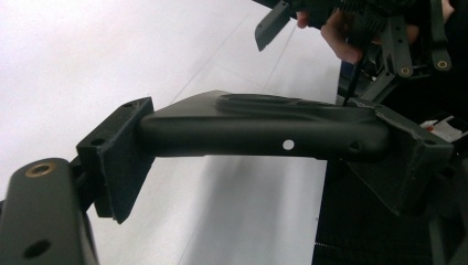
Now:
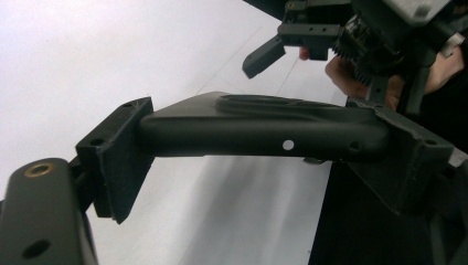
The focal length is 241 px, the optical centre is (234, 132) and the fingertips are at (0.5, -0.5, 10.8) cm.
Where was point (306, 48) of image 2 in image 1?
[306, 12]
